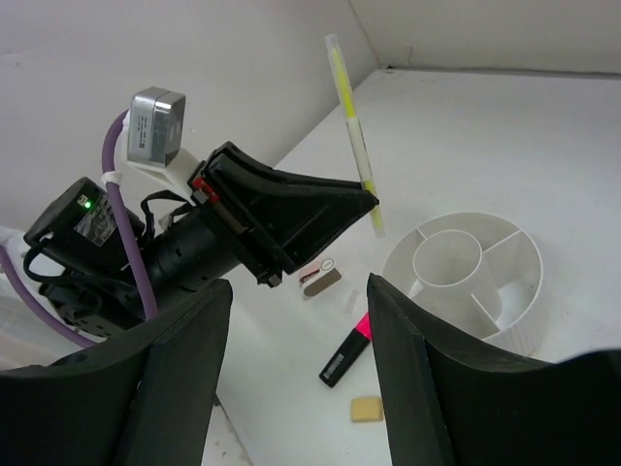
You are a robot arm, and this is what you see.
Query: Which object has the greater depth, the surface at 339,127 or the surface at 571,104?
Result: the surface at 339,127
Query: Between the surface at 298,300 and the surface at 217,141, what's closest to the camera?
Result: the surface at 298,300
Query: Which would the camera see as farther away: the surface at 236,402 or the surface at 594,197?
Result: the surface at 236,402
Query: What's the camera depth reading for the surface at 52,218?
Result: about 23.5cm
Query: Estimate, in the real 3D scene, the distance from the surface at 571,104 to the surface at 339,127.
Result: about 42.1cm
